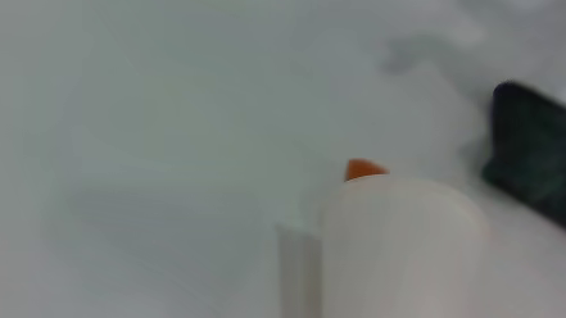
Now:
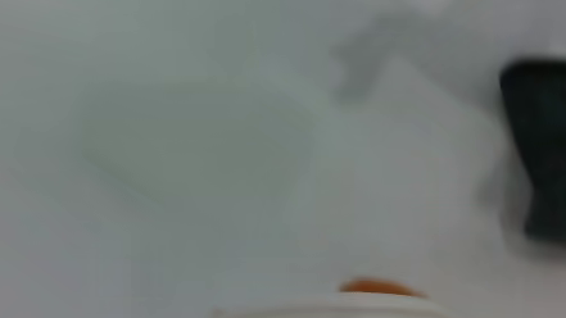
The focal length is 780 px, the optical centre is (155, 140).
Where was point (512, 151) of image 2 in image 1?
[487, 137]
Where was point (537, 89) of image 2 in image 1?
[517, 101]
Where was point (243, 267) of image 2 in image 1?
[287, 130]
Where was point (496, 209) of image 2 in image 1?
[464, 162]
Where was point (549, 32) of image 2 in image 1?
[538, 82]
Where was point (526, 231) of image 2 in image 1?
[481, 177]
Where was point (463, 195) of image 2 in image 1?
[445, 147]
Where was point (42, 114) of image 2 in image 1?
[179, 0]
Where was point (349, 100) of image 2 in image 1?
[386, 69]
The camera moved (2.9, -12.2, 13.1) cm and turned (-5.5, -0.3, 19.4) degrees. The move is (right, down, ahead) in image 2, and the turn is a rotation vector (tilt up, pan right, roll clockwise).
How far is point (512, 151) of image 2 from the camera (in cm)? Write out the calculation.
In image 1: (487, 137)
Lens distortion: small
Corrected for the turn = (487, 137) rotated by (5.5, 0.3, -19.4) degrees = (463, -50)
Disparity in y = -50 - 151 = -201 px
Pixels from centre = -50 - 140 = -190 px
Depth = (focal length · move down - pixels from centre · move ahead) / disparity = (780 · (-12.2) - (-190) · 13.1) / (-201) = (-9516 - (-2489)) / (-201) = -7027 / (-201) = 35.0 cm
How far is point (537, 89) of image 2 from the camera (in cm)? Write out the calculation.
In image 1: (517, 101)
Lens distortion: small
Corrected for the turn = (517, 101) rotated by (5.5, 0.3, -19.4) degrees = (481, -95)
Disparity in y = -95 - 89 = -184 px
Pixels from centre = -95 - 140 = -235 px
Depth = (focal length · move down - pixels from centre · move ahead) / disparity = (780 · (-12.2) - (-235) · 13.1) / (-184) = (-9516 - (-3078.5)) / (-184) = -6437.5 / (-184) = 35.0 cm
